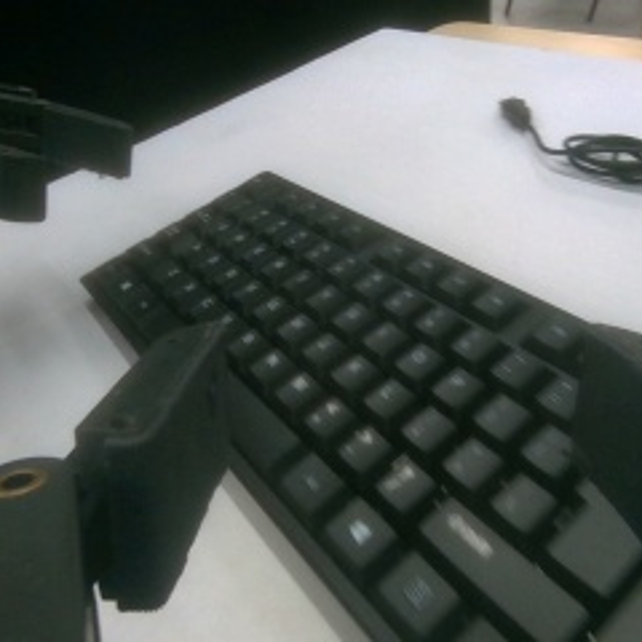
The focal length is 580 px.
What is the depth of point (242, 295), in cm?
26.4
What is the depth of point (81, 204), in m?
0.424
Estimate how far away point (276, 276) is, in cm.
26.9
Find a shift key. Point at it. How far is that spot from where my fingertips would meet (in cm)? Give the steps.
Where the fingertips would meet: pixel (395, 355), depth ≈ 11.2 cm
Shift key: pixel (536, 608), depth ≈ 14.2 cm
Forward = object depth - fingertip depth = 14.2 - 11.2 = 3.0 cm
Right of the fingertips ≈ 3.7 cm
Down from the fingertips ≈ 6.4 cm
Distance = √(forward² + right² + down²) = √(3.0² + 3.7² + 6.4²) = 8.0 cm
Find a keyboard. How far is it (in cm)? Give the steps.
Pixel: (402, 362)
Edge pixels: (297, 547), (578, 320)
Apparent span = √((578 - 297)² + (547 - 320)²) = 361 px
Real span ≈ 12.3 cm
Distance from the camera = focal length · real span / apparent span = 580 · 12.3 / 361 = 19.8 cm
